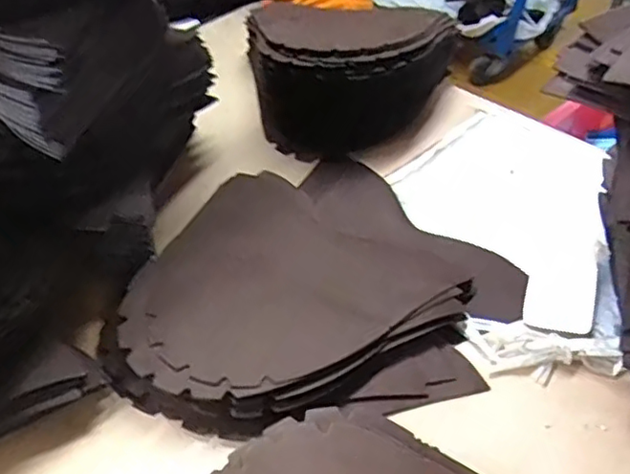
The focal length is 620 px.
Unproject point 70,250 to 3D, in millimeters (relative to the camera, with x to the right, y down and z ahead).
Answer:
(-193, 11, 485)

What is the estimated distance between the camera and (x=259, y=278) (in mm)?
531

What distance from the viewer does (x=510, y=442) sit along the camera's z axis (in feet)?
1.485

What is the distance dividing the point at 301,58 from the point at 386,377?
327 mm

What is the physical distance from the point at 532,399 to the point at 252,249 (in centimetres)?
26.3

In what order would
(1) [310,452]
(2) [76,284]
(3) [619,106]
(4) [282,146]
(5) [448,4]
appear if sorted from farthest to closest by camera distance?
(5) [448,4] → (4) [282,146] → (2) [76,284] → (3) [619,106] → (1) [310,452]

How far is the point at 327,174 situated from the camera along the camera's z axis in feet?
2.187

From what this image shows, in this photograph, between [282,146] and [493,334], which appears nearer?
[493,334]

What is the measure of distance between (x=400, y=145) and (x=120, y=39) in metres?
0.357

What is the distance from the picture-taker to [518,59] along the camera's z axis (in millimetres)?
2564

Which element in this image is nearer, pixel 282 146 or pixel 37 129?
pixel 37 129

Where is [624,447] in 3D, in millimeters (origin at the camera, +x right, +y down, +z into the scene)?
(223, 151, 447)

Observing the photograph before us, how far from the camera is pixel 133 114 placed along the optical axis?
0.541 metres

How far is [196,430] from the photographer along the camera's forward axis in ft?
1.489

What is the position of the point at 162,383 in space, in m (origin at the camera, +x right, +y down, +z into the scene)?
(-0.108, 0.104, 0.440)

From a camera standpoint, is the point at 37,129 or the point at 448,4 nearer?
the point at 37,129

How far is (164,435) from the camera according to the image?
0.454m

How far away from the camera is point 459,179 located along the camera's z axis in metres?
0.709

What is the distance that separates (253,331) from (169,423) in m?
0.092

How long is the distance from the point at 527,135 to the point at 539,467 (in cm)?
37.2

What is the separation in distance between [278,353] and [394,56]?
33.8 cm

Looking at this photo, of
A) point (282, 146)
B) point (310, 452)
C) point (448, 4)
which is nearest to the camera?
point (310, 452)

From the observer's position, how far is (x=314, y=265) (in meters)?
0.546
